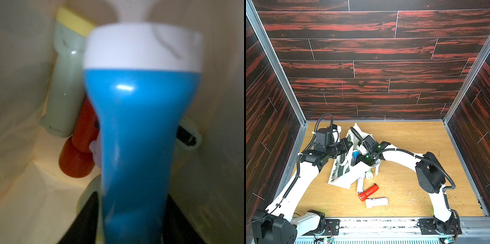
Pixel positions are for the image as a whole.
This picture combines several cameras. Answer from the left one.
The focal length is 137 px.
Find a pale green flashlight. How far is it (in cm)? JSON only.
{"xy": [65, 94], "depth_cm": 12.8}
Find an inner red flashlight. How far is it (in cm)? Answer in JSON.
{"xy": [79, 151], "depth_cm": 14.7}
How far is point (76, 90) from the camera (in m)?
0.127
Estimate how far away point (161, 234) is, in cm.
7.9
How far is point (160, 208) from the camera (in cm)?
7.5
